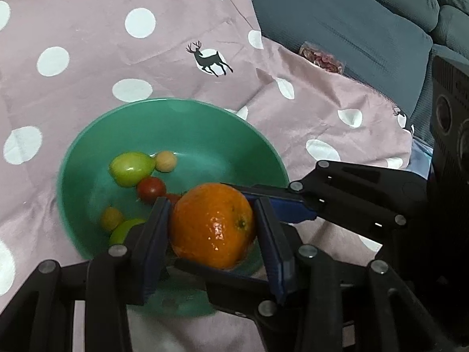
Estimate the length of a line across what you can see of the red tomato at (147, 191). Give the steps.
Actual span: about 3.2 cm
Edge pixels: (138, 198), (163, 181)
Span in the image = sqrt((163 - 138)^2 + (198 - 181)^2) = 30 px
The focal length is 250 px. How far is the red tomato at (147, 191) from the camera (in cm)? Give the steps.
Distance from the camera = focal length * actual span / span in the image = 250 * 3.2 / 30 = 26.7 cm
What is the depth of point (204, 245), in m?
0.096
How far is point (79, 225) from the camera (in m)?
0.177
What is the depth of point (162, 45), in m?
0.491
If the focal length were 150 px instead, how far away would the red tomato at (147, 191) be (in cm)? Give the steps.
Distance from the camera = focal length * actual span / span in the image = 150 * 3.2 / 30 = 16.0 cm
